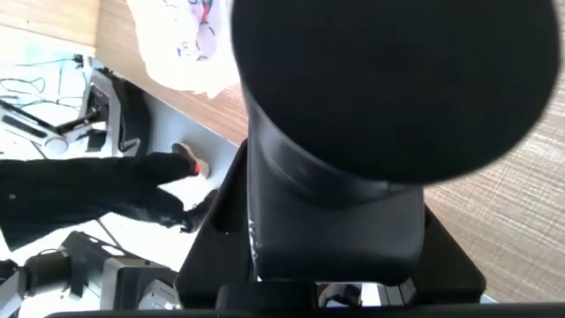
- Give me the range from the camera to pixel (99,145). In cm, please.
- 159.7 centimeters.
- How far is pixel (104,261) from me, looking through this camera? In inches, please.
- 20.3 inches.
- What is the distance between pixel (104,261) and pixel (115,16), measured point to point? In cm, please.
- 46.4 centimeters.
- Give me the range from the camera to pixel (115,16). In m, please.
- 0.557 meters.
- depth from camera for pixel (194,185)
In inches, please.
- 58.8 inches.
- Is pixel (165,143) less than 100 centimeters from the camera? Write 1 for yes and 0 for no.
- 0
